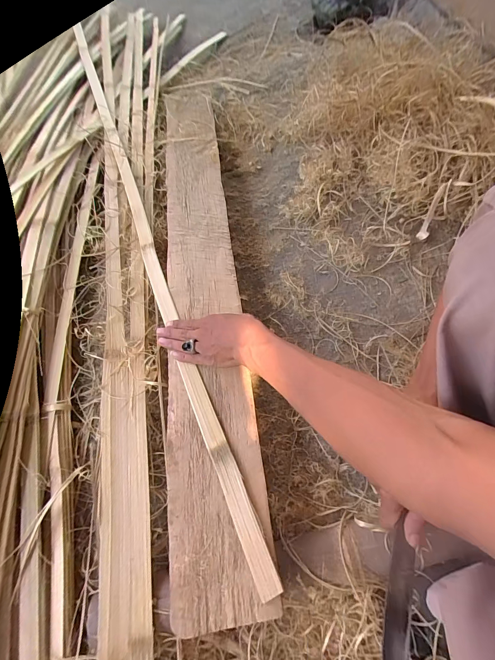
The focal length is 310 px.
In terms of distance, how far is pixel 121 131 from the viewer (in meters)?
0.782

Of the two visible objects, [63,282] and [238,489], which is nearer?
[238,489]

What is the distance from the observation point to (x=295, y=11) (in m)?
1.133

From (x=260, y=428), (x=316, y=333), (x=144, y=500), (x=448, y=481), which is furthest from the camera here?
(x=316, y=333)

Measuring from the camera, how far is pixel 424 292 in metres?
0.616

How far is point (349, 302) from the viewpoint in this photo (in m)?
0.620

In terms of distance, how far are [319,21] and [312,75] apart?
0.484 m

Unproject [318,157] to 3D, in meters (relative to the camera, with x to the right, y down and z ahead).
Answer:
(0.172, -0.420, 0.756)

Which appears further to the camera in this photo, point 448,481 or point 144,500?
point 144,500

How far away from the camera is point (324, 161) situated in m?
0.741

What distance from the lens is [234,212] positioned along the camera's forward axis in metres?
0.735

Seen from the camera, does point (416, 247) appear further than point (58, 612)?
Yes

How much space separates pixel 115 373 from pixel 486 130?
81.8 cm

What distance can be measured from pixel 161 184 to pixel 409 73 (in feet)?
1.925

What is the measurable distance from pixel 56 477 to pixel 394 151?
0.901m

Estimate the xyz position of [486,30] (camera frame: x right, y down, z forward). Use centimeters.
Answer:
(50.0, -62.7, 65.0)

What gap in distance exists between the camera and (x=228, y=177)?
0.789m

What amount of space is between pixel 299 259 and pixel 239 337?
1.167ft

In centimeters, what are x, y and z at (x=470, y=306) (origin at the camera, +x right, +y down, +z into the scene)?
(12.7, -1.3, 17.7)

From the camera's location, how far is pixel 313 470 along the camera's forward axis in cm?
49.3

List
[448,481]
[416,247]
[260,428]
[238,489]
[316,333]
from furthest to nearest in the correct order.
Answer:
[416,247]
[316,333]
[260,428]
[238,489]
[448,481]

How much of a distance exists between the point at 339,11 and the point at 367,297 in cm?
103.6

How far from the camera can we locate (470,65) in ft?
2.191
